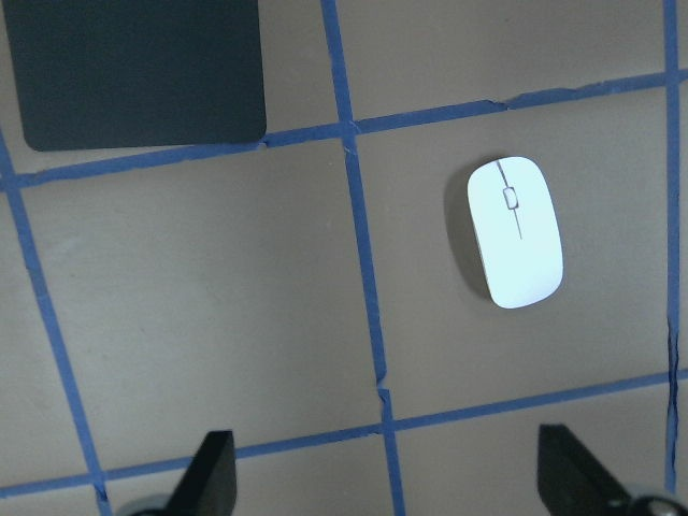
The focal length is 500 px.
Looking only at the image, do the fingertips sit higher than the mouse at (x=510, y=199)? No.
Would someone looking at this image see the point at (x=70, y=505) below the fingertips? Yes.
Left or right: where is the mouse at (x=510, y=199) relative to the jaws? Right for the mouse at (x=510, y=199).
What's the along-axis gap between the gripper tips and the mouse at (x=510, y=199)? 19.9cm in the pointing direction.
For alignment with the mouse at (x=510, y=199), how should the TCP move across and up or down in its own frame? It's 10.3cm right and 8.2cm up.
